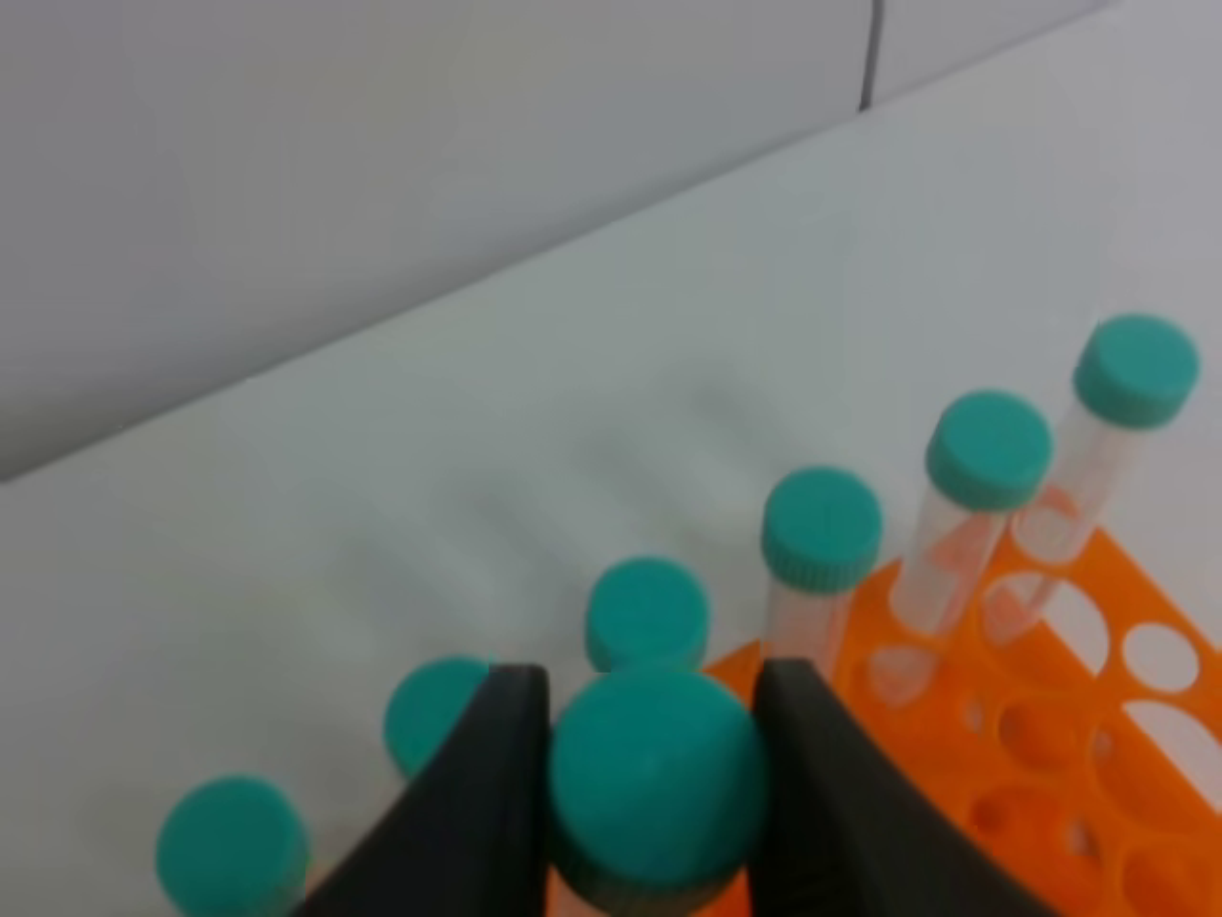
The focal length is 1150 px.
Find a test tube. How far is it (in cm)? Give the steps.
Location: (821, 535)
Edges: (762, 546), (856, 582)
Apparent size = sqrt((856 - 762)^2 + (582 - 546)^2) = 101 px
True size ≈ 1.7 cm
Distance = focal length * true size / apparent size = 1150 * 1.7 / 101 = 19.4 cm
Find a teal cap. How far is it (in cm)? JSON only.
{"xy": [231, 845], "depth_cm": 16.8}
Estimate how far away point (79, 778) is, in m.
0.291
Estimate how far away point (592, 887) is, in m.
0.100
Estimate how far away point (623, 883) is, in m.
0.098
